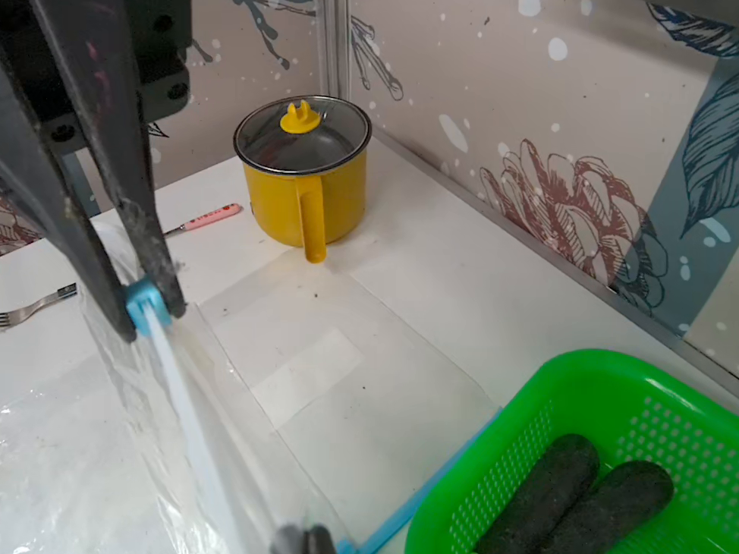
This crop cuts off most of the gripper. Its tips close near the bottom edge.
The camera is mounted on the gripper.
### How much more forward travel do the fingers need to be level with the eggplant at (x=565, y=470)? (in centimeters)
Approximately 23.7 cm.

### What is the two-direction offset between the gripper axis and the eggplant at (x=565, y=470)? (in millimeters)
It's 210 mm to the right and 236 mm down.

